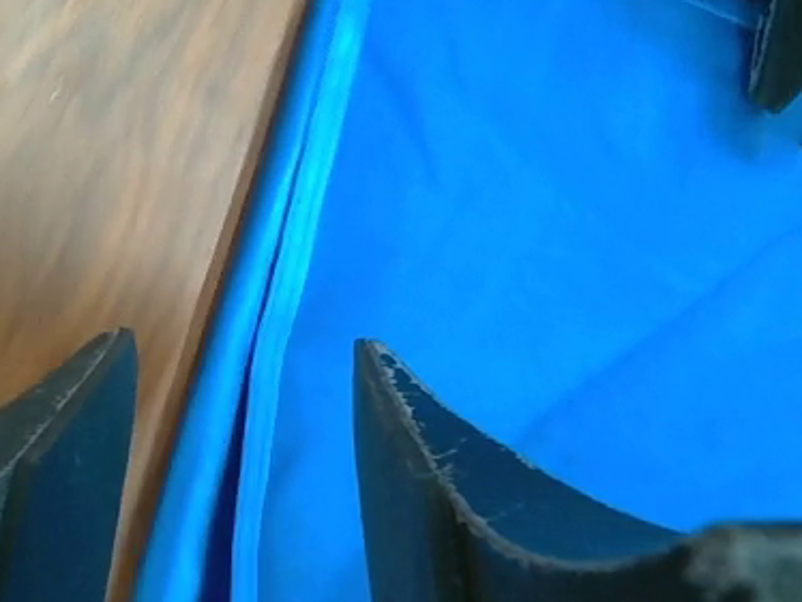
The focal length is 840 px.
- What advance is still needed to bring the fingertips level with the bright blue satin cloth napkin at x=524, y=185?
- Roughly 79 millimetres
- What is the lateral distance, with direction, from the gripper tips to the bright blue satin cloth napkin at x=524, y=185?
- Right: 74 millimetres
